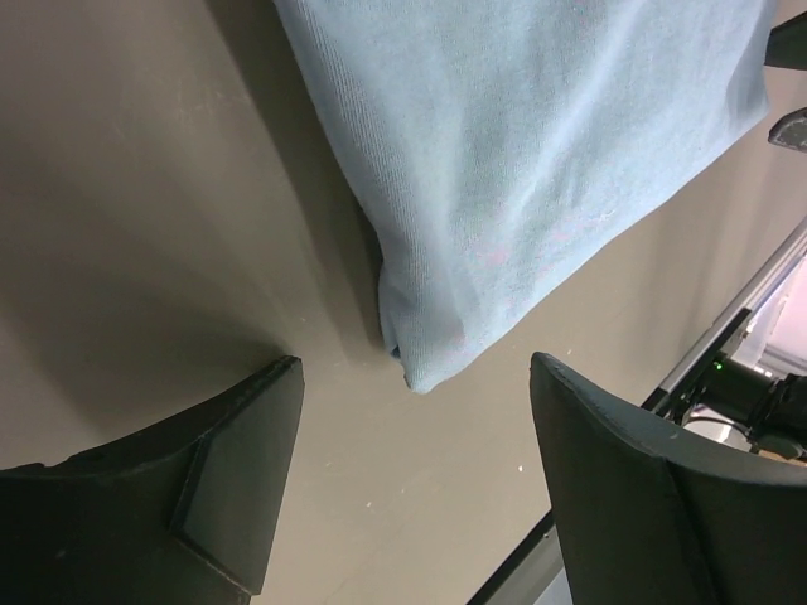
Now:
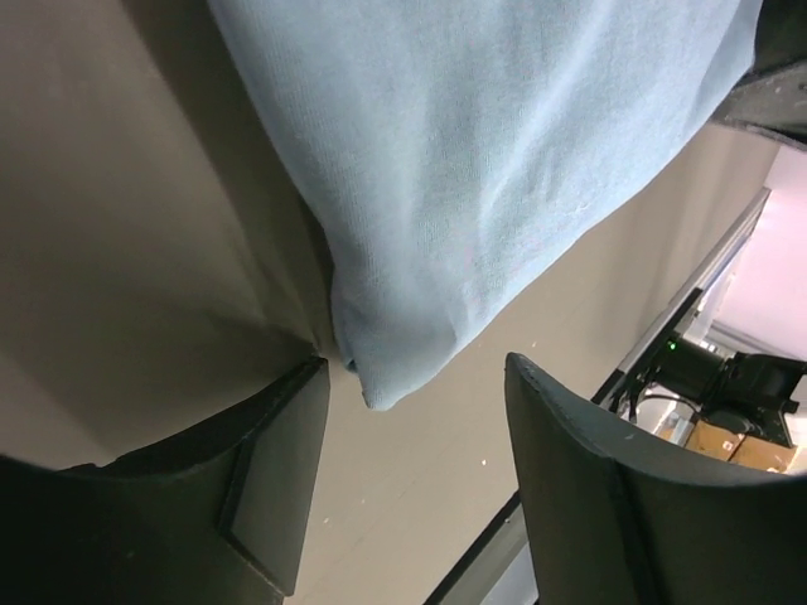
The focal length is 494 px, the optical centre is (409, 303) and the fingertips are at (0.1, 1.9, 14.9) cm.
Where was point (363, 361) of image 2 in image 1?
[406, 344]
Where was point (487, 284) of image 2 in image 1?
[517, 282]
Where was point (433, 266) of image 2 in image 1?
[467, 262]
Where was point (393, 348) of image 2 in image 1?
[432, 332]
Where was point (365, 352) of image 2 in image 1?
[407, 335]
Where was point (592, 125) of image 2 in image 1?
[612, 138]
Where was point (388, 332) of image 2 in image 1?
[428, 317]
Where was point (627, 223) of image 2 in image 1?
[660, 236]
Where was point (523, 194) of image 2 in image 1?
[550, 200]
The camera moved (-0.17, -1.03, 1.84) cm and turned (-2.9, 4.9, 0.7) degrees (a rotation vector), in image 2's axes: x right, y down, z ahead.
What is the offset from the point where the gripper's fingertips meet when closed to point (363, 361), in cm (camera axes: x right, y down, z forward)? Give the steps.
Match in image 1: (406, 344)
Lens distortion: small
Without the rotation = (406, 344) rotated by (2.9, -4.9, -0.7) degrees = (364, 319)
Parallax in y = 319 - 361 = -42 px
Pixels from centre = 319 - 303 = 16 px
Depth = (focal length * move down - pixels from centre * move ahead) / parallax = (494 * (-1.03) - 16 * 1.84) / (-42) = (-508.82 - 29.44) / (-42) = -538.26 / (-42) = 12.8 cm
Right of the camera = (x - centre x) * depth / focal length = (363 - 409) * 12.8 / 494 = -1.2 cm
Down from the camera = (y - centre y) * depth / focal length = (361 - 303) * 12.8 / 494 = 1.5 cm
From the fingertips = (right, down, depth) - fingertips = (-1.2, 1.5, 12.8) - (0.1, 1.9, 14.9) = (-1.3, -0.4, -2.1) cm
Between the fingers? no
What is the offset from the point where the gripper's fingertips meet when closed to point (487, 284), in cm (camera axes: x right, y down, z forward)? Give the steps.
Match in image 1: (517, 282)
Lens distortion: small
Without the rotation = (517, 282) rotated by (2.9, -4.9, -0.7) degrees = (473, 256)
Parallax in y = 256 - 284 = -28 px
Pixels from centre = 256 - 303 = -47 px
Depth = (focal length * move down - pixels from centre * move ahead) / parallax = (494 * (-1.03) - (-47) * 1.84) / (-28) = (-508.82 - (-86.48)) / (-28) = -422.34 / (-28) = 15.1 cm
Right of the camera = (x - centre x) * depth / focal length = (487 - 409) * 15.1 / 494 = 2.4 cm
Down from the camera = (y - centre y) * depth / focal length = (284 - 303) * 15.1 / 494 = -0.6 cm
From the fingertips = (right, down, depth) - fingertips = (2.4, -0.6, 15.1) - (0.1, 1.9, 14.9) = (2.3, -2.5, 0.2) cm
Between the fingers? no
